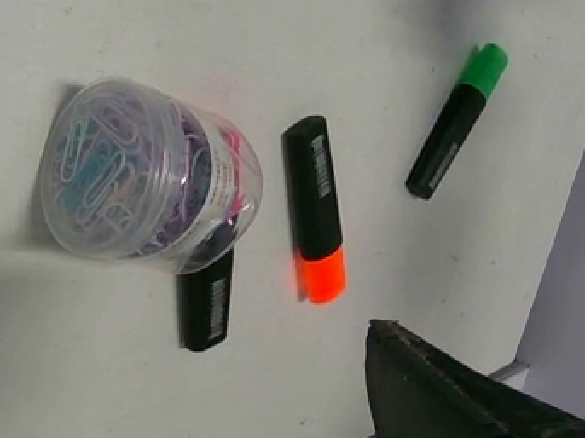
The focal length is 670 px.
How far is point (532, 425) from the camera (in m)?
0.09
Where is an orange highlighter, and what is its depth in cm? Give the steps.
Location: (309, 167)
Endpoints: (290, 213), (337, 207)
Size in pixels = √((337 − 290)² + (213 − 207)²) = 47 px
True size ≈ 2.5 cm
Distance = focal length × true size ÷ size in pixels = 670 × 2.5 ÷ 47 = 35.6 cm
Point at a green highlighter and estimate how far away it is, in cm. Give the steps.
Location: (488, 63)
Endpoints: (416, 196), (497, 44)
Size in pixels = √((497 − 416)² + (196 − 44)²) = 172 px
True size ≈ 10.9 cm
Distance = focal length × true size ÷ size in pixels = 670 × 10.9 ÷ 172 = 42.5 cm
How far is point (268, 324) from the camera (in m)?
0.37
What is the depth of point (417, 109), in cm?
40.2
